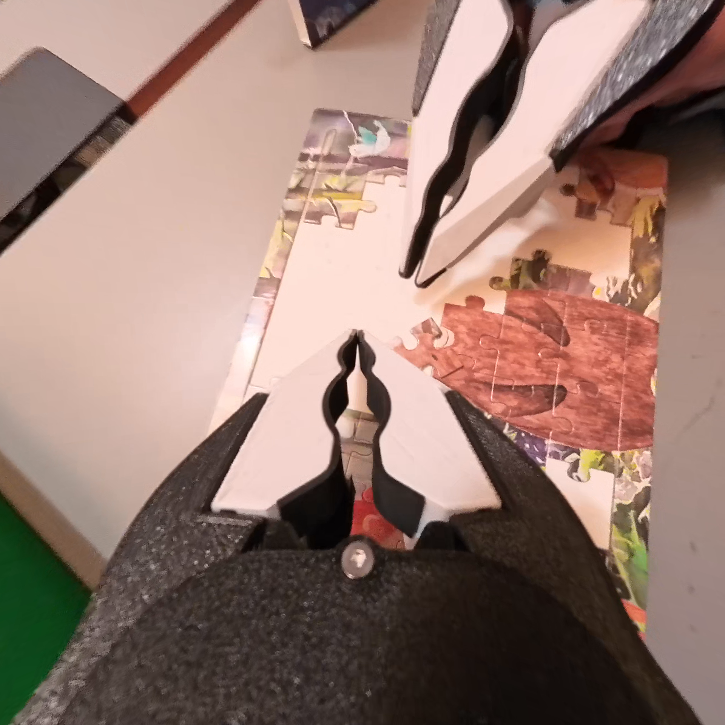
Question: Are the camera and the spot at pixel (690, 199) separated by more than 40 centimeters?
1) Yes 2) No
Answer: 2

Question: Farther one, the table located at (156, 243) or the jigsaw puzzle located at (557, 376)?
1) the jigsaw puzzle 2) the table
Answer: 2

Question: The spot at pixel (397, 162) — depth?
1) 12.1 centimeters 2) 18.8 centimeters
Answer: 2

